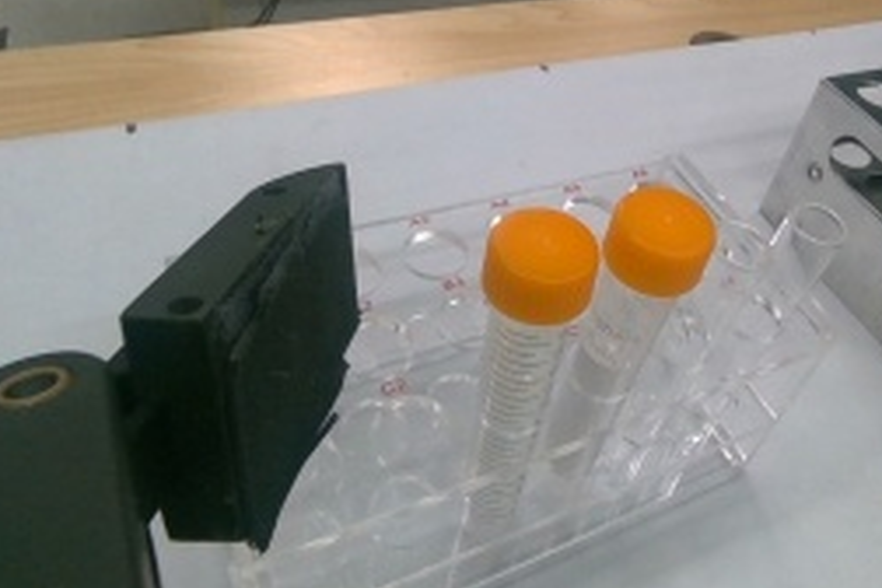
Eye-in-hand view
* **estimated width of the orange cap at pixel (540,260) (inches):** 0.8
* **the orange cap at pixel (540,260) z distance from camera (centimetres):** 13.5
